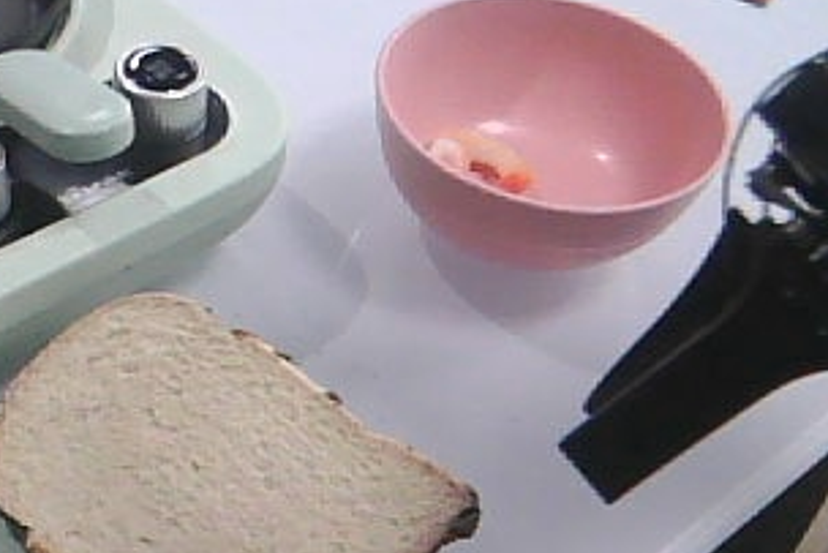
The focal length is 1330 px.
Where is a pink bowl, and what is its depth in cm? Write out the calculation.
Pixel: (616, 123)
Endpoints: (379, 132), (728, 132)
Apparent size = 728 - 379 = 349 px
True size ~ 13.3 cm
Distance = focal length * true size / apparent size = 1330 * 13.3 / 349 = 50.7 cm
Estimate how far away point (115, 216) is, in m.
0.45
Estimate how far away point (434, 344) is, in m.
0.50
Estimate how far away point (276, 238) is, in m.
0.53
